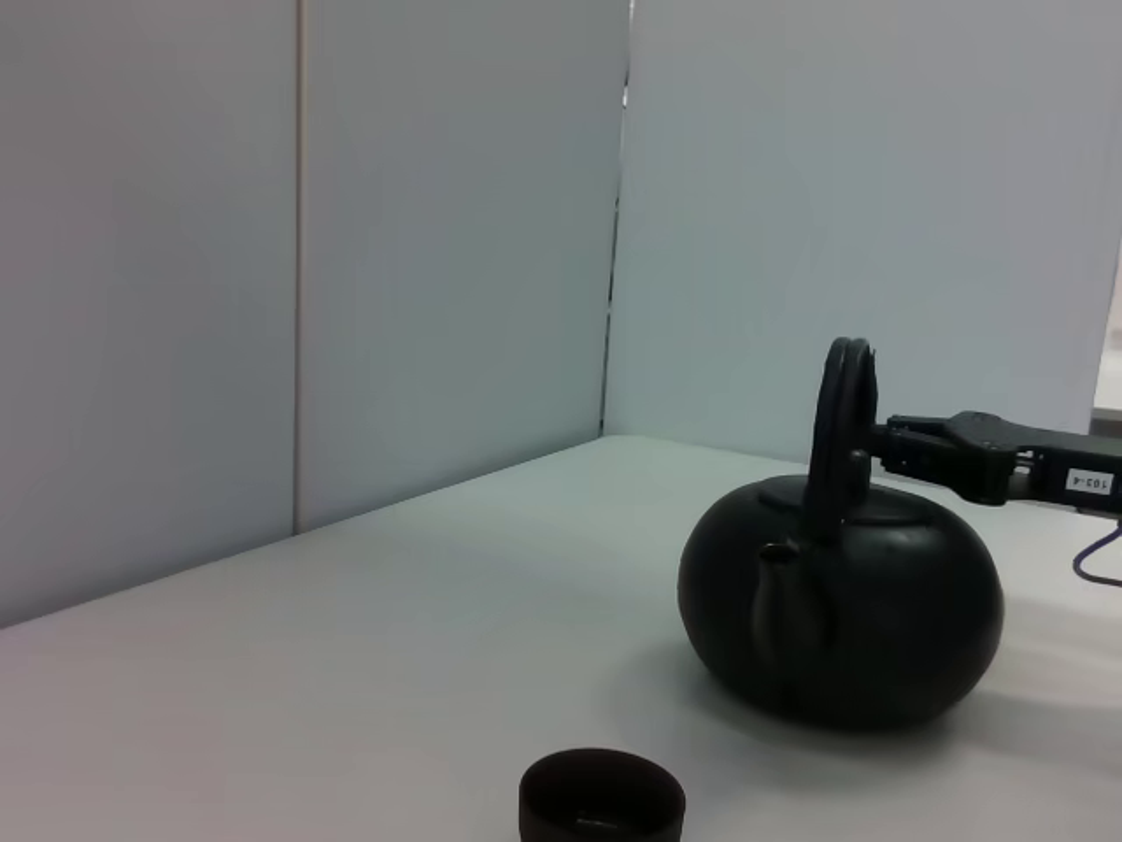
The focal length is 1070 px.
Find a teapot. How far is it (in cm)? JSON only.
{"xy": [838, 597], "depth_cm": 39.9}
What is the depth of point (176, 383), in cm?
55.8
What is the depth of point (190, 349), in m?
0.562
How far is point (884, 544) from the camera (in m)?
0.412
